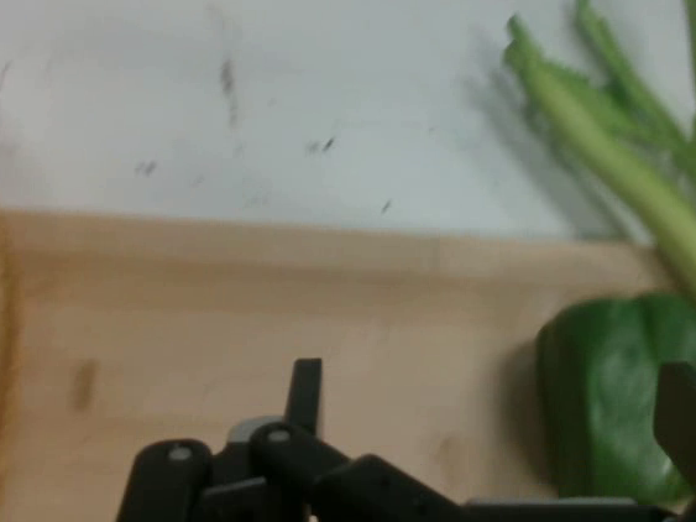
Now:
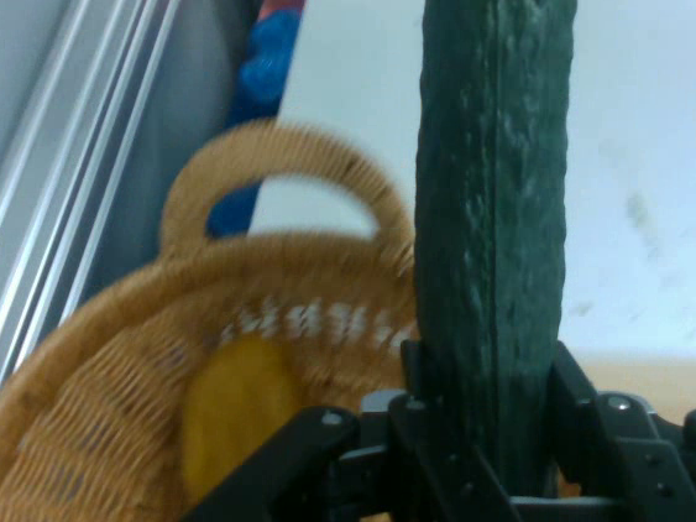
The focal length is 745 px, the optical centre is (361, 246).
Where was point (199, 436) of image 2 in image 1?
out of view
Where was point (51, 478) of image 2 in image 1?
out of view
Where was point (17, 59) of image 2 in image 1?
out of view
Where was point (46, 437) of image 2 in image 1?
out of view
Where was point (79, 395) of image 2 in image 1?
out of view
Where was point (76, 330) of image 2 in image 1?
out of view
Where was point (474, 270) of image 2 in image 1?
out of view
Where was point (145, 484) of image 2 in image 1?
out of view
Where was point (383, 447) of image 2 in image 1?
moved
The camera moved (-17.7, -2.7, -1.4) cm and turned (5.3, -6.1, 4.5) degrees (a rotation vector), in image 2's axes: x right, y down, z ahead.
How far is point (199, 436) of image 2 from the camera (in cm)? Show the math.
Match in image 1: out of view, so can't triangulate
Depth ≈ 32.5 cm
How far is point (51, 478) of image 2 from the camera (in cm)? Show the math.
Match in image 1: out of view, so can't triangulate
Depth ≈ 33.1 cm
